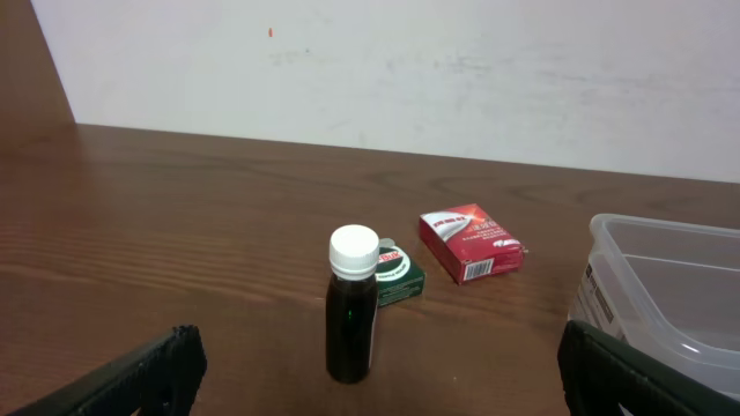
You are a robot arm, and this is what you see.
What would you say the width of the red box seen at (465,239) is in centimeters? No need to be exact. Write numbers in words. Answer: Eight centimetres.
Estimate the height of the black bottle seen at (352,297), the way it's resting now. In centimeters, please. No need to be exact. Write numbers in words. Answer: Eleven centimetres.
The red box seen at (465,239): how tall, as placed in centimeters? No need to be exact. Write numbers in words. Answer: Four centimetres.
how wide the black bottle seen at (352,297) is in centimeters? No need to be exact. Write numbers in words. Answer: Three centimetres.
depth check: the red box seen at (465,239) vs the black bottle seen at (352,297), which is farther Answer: The red box.
